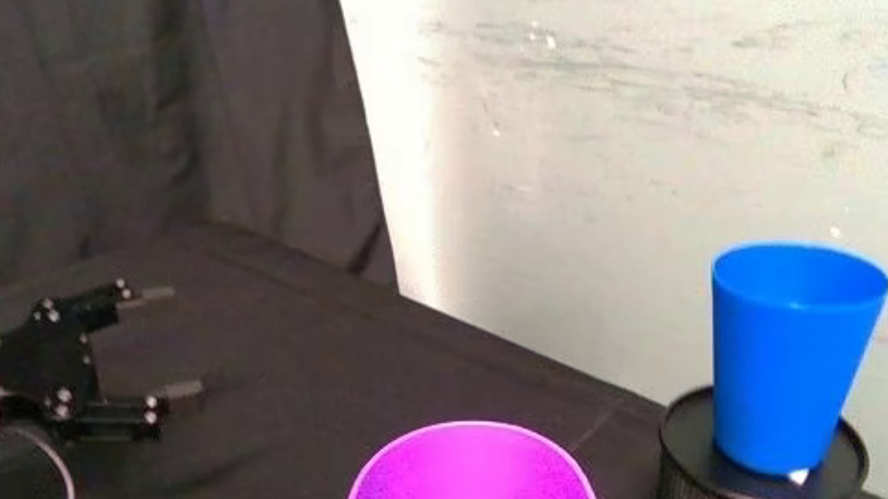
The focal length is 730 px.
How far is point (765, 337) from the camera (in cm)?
26.8
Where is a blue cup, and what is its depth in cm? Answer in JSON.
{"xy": [789, 392], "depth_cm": 27.4}
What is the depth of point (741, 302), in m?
0.269
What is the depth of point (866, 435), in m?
0.679
